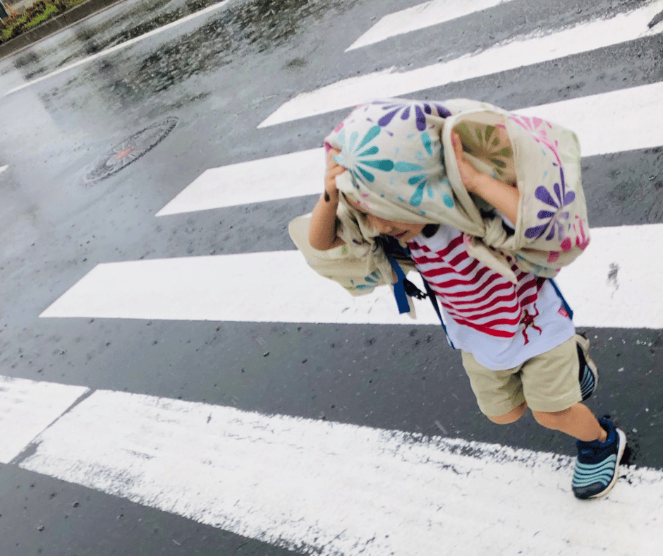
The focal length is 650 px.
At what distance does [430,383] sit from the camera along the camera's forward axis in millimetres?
2838

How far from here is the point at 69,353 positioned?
4.37 metres

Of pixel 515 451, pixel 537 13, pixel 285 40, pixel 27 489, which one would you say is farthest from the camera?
pixel 285 40

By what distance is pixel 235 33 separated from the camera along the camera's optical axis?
9422 mm

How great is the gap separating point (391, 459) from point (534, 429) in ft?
1.86

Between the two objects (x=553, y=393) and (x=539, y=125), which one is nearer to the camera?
(x=539, y=125)

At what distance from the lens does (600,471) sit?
6.79 feet

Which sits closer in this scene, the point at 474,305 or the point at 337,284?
the point at 474,305

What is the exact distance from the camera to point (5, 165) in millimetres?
9156

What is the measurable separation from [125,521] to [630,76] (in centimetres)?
384

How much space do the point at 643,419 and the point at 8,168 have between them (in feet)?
29.3

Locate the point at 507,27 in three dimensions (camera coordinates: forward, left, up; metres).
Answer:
(5.50, -1.50, 2.13)

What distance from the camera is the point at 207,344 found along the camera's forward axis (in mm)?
3789

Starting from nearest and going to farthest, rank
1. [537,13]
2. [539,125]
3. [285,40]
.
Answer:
[539,125]
[537,13]
[285,40]

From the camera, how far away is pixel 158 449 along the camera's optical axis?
3.19 metres

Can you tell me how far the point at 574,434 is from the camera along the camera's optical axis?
6.61 ft

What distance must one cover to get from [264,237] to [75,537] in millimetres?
2196

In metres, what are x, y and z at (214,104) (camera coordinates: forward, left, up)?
(7.21, 1.31, 1.93)

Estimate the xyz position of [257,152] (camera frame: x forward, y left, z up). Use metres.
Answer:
(5.68, 0.65, 1.11)

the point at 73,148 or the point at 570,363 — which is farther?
the point at 73,148

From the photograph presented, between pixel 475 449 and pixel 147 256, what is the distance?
3.36m

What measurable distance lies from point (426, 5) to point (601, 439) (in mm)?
5956

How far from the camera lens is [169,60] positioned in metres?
9.84
